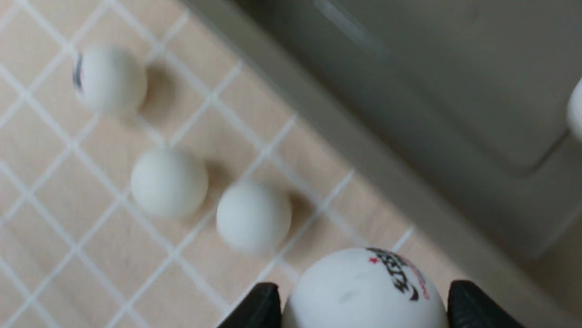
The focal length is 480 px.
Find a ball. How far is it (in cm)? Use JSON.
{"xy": [366, 325], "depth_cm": 9.8}
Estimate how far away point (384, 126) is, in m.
0.277
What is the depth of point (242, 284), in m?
0.278
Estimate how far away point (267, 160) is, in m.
0.284
